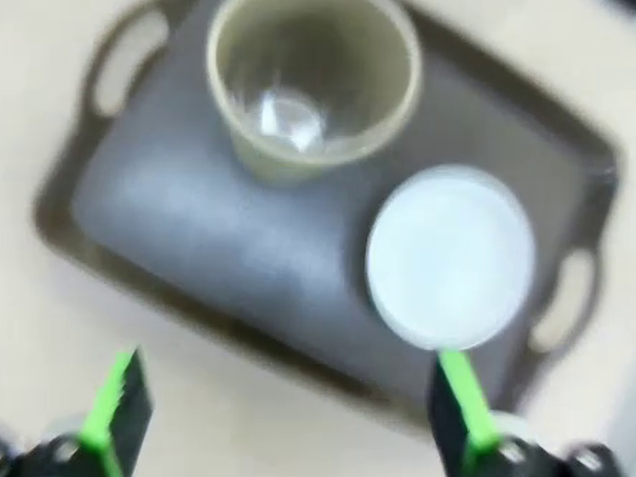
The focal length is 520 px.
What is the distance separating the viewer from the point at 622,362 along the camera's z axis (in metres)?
0.418

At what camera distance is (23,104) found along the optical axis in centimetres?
33.2

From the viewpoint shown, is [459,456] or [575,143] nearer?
[459,456]

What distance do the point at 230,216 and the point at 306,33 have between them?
0.143 m

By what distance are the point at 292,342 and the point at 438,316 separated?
10.4 cm

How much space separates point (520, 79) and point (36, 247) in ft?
1.271

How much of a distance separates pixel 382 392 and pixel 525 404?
4.88 inches

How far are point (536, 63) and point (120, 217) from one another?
0.360 metres

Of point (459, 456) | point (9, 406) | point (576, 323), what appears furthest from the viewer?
point (576, 323)

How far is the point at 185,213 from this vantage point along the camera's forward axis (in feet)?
1.149

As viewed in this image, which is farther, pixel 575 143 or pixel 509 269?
pixel 575 143

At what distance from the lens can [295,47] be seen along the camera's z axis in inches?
11.19

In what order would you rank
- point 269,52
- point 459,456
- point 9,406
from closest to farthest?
point 459,456
point 269,52
point 9,406

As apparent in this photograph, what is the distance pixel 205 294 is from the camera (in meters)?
0.352

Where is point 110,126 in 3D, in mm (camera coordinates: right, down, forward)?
(-147, -79, 341)

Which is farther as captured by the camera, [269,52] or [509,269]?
[509,269]

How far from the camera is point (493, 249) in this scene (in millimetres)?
366

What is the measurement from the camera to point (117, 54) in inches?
13.55

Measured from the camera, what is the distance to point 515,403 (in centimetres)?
37.9

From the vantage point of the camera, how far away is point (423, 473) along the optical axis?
15.10 inches

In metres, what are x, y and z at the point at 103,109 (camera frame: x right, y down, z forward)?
(-0.153, -0.092, 0.341)

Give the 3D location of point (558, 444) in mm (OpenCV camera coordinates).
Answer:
(217, 185, 406)

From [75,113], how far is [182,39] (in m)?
0.096
